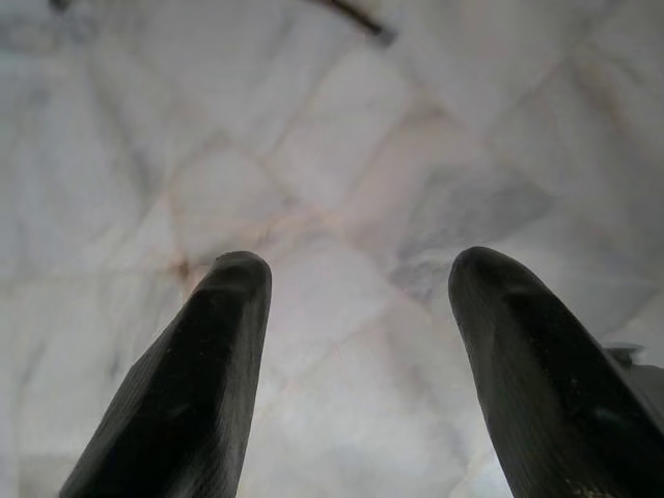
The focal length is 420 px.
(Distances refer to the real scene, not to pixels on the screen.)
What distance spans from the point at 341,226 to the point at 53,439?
0.664 meters

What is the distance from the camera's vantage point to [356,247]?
0.656 meters

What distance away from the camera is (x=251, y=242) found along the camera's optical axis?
700 mm

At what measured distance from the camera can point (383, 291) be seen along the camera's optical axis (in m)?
0.643

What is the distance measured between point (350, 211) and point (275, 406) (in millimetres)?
328

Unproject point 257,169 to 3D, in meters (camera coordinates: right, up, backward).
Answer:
(-0.129, 0.141, -0.720)

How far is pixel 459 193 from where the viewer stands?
0.635m

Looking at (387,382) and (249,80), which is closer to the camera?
(387,382)

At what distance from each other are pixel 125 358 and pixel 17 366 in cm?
24.0

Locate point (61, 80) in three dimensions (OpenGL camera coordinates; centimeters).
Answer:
(-51.9, 33.0, -80.4)

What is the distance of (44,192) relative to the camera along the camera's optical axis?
80.5cm

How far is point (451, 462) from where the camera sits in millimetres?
610

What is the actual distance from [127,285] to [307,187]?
37.2 cm

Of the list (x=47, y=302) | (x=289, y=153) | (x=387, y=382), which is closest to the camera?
(x=387, y=382)

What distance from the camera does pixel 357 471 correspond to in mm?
636

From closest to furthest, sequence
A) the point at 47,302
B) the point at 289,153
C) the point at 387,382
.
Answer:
the point at 387,382
the point at 289,153
the point at 47,302

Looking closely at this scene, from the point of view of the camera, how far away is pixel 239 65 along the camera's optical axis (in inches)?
29.63

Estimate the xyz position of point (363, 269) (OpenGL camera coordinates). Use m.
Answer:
(0.046, -0.026, -0.651)

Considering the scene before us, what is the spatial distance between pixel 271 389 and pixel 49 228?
52.8 centimetres

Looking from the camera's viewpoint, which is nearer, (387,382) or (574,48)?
(387,382)

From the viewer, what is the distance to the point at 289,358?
66.8cm

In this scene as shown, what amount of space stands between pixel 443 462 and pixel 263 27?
774 millimetres
